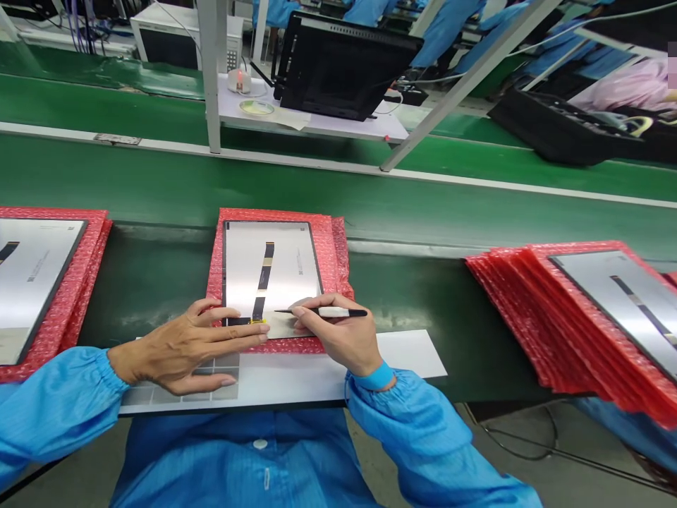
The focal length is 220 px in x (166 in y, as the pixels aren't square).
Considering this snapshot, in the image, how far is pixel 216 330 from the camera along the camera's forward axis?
243mm

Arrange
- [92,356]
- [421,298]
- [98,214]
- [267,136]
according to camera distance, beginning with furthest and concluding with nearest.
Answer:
1. [267,136]
2. [421,298]
3. [98,214]
4. [92,356]

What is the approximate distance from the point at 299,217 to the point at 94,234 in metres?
0.33

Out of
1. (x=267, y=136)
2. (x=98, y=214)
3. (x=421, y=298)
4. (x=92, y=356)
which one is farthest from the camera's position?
(x=267, y=136)

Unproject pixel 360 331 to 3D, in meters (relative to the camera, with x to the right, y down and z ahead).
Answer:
(0.022, 0.116, 0.280)

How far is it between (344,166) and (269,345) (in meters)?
0.60

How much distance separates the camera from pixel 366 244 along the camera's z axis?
1.643ft

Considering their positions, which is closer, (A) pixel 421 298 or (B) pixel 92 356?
(B) pixel 92 356

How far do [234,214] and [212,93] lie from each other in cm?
31.6

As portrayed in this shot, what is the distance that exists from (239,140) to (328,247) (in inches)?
27.02

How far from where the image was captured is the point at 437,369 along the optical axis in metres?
0.43

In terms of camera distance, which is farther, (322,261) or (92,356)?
(322,261)

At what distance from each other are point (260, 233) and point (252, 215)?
4.7 centimetres

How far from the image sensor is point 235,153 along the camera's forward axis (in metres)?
0.51

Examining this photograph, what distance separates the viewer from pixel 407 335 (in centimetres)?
43.8

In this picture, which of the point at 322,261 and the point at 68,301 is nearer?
the point at 68,301

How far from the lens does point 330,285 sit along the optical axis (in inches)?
14.48

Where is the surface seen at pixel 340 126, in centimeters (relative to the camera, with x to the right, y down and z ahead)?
(0.5, -40.4, 55.7)

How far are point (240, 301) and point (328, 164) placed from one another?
0.53 metres

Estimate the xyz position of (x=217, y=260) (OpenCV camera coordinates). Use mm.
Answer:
(-178, 15, 303)

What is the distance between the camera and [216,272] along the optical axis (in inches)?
11.78

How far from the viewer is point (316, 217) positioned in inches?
16.31

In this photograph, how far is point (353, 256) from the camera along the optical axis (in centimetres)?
48.3
